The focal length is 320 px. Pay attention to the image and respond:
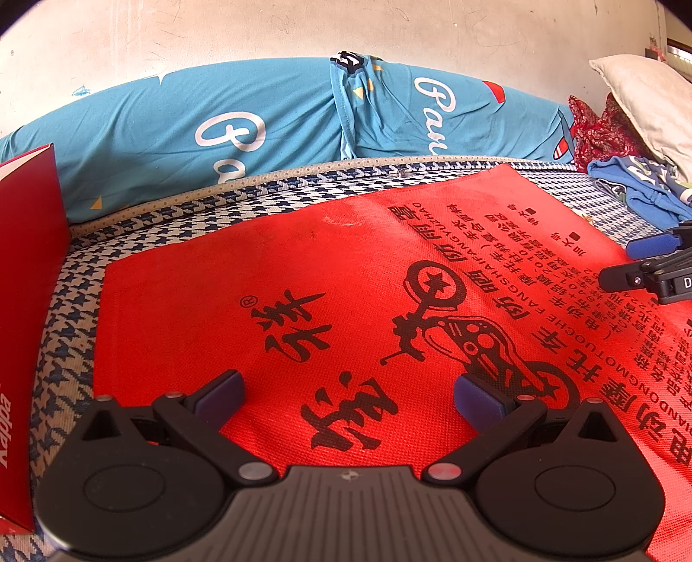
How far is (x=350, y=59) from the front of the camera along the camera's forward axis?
0.348 meters

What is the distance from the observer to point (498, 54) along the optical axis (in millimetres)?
499

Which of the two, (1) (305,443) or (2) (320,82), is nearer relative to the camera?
(1) (305,443)

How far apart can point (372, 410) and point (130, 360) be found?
0.429 feet

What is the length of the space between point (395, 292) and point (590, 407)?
0.459 ft

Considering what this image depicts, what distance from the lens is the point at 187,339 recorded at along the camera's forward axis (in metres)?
0.162

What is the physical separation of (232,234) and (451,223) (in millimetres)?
188

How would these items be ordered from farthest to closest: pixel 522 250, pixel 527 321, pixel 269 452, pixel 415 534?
1. pixel 522 250
2. pixel 527 321
3. pixel 269 452
4. pixel 415 534

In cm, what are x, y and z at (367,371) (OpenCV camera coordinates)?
(1.0, 3.5, 15.6)

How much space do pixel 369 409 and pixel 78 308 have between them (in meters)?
0.219

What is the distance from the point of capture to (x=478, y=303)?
0.639ft

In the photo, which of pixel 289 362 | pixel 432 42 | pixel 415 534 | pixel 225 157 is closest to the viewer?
pixel 415 534

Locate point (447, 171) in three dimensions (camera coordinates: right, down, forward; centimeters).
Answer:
(14.4, -18.5, 42.3)

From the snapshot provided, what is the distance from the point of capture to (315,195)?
32.8cm

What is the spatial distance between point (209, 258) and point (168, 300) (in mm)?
49

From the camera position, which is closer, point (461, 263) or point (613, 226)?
point (461, 263)

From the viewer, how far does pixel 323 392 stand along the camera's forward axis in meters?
0.147

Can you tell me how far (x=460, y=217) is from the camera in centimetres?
28.4

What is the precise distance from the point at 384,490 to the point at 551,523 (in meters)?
0.032

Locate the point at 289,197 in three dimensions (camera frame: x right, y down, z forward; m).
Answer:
(-0.062, -0.108, 0.325)

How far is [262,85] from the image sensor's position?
1.034 feet

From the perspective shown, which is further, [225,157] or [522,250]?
[225,157]

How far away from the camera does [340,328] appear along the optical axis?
0.579 ft
